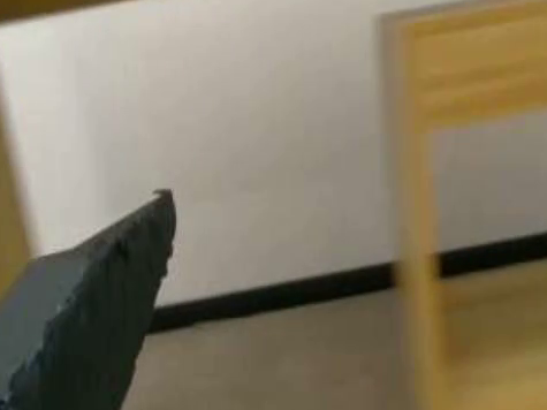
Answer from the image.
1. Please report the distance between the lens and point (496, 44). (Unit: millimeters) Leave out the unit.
540
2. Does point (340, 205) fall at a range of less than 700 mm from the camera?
No.
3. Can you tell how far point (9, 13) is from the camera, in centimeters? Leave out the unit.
94.3
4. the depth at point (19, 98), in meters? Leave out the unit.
1.271
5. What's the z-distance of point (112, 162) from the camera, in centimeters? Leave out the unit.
127.4
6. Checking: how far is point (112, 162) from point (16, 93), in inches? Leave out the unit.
8.6
